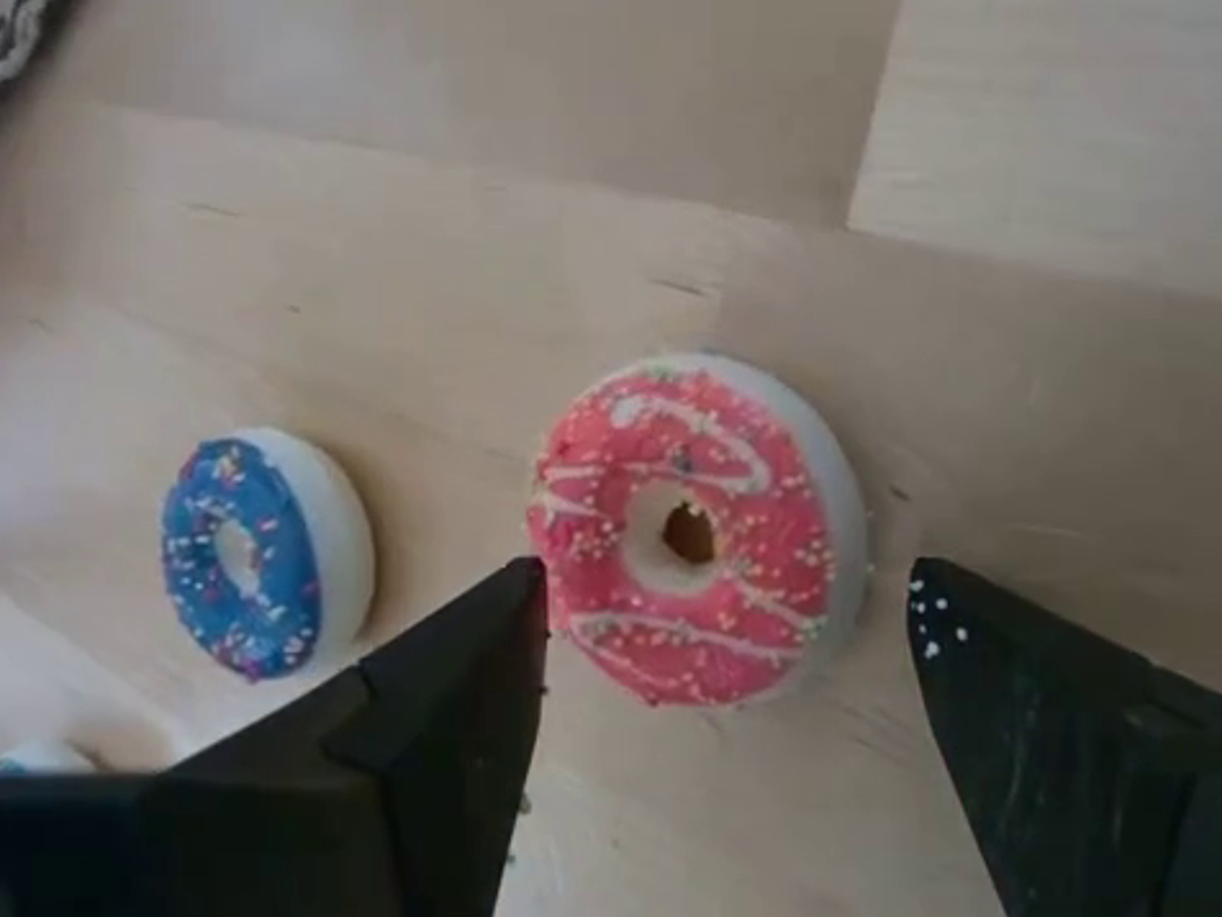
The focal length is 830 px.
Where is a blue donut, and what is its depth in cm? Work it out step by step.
Position in the image: (260, 550)
Edge pixels: (236, 432), (296, 671)
Span in pixels = √((296 − 236)² + (671 − 432)²) = 246 px
Physical span ≈ 4.6 cm
Depth = focal length × physical span ÷ span in pixels = 830 × 4.6 ÷ 246 = 15.5 cm
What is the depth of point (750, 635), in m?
0.104
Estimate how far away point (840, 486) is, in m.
0.104
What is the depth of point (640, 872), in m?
0.138
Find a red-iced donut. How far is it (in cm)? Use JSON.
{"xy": [691, 527], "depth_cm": 11.6}
